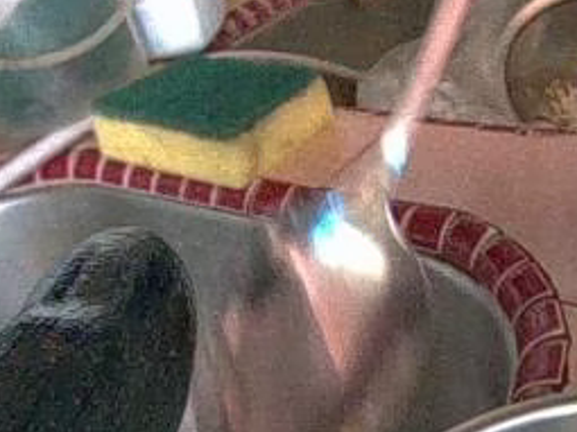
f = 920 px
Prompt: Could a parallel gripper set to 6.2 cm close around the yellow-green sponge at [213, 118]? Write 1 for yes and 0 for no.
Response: 0

